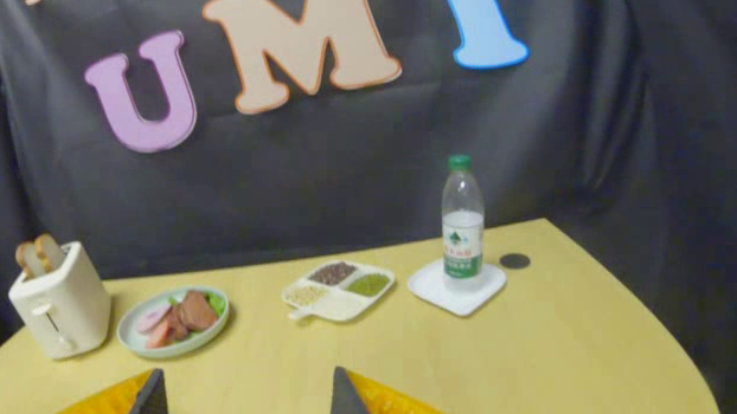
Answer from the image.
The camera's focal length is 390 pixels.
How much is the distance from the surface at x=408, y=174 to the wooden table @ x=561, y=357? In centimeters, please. Somewhere around 53.7cm.
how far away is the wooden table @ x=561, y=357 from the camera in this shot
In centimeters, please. The depth is 39.8cm.
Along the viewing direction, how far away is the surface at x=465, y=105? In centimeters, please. Roughly 77.2cm.
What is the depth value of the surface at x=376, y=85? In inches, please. Looks like 30.1in.
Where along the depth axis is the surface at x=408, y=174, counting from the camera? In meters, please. It's about 0.830m away.
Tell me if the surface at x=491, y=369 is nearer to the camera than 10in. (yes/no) no
